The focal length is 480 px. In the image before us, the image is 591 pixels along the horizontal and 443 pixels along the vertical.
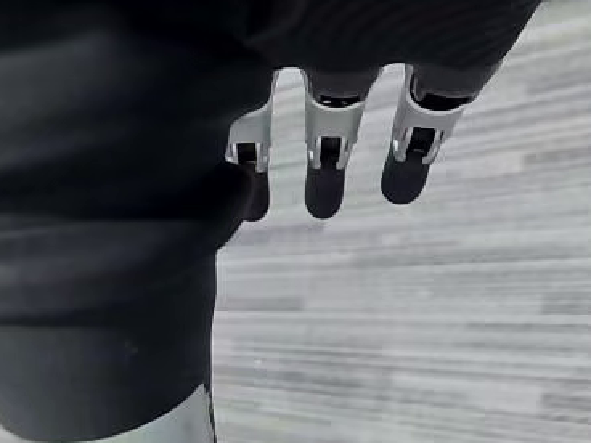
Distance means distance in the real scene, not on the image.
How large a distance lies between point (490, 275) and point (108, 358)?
0.605 m

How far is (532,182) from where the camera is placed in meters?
0.630

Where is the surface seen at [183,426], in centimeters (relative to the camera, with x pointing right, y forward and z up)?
(-1.6, 6.4, -2.8)

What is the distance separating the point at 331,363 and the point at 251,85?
62.1cm

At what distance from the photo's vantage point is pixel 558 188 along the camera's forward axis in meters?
0.612

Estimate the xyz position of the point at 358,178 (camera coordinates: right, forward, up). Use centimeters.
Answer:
(9.6, 76.6, 6.2)

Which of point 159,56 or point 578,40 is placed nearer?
point 159,56

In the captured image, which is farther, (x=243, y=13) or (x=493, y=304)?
(x=493, y=304)

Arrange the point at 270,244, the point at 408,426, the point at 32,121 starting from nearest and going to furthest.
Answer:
the point at 32,121
the point at 408,426
the point at 270,244

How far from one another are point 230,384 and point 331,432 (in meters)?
0.183

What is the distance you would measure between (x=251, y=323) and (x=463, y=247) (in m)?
0.324

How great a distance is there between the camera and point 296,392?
2.123 feet

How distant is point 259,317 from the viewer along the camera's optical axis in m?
0.736

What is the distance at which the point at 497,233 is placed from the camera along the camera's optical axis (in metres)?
0.619

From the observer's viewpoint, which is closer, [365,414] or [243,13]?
[243,13]

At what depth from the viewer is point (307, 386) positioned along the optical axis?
0.643 meters

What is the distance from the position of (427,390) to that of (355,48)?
55.7 centimetres

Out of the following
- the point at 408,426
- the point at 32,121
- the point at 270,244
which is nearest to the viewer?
the point at 32,121

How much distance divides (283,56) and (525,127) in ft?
2.193

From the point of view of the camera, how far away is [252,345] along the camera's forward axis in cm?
71.6

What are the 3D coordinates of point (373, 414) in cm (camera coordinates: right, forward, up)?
(9.8, 58.3, -24.1)

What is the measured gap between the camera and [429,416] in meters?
0.552

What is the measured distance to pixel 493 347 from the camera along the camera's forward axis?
55.7 centimetres
